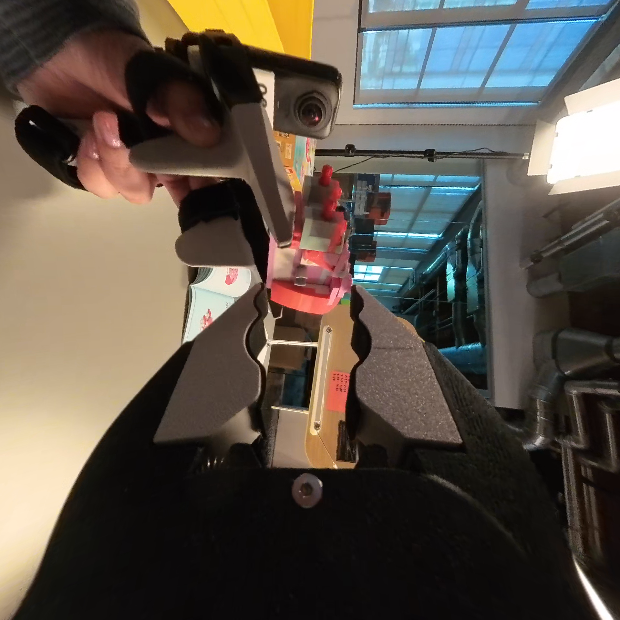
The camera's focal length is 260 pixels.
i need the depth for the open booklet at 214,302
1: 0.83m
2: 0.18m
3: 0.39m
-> 3
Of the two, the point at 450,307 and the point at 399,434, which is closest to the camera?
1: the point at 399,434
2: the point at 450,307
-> 1
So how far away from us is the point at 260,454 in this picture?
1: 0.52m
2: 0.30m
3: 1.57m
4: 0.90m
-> 1
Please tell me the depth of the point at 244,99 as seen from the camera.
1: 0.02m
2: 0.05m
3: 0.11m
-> 3
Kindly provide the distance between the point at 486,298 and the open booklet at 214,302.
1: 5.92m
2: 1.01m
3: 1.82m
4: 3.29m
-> 4
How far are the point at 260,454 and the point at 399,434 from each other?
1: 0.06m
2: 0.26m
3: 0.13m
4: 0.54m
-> 4
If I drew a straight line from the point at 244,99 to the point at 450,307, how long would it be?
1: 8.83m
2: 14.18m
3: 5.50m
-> 3
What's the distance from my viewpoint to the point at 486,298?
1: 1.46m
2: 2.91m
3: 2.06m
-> 2
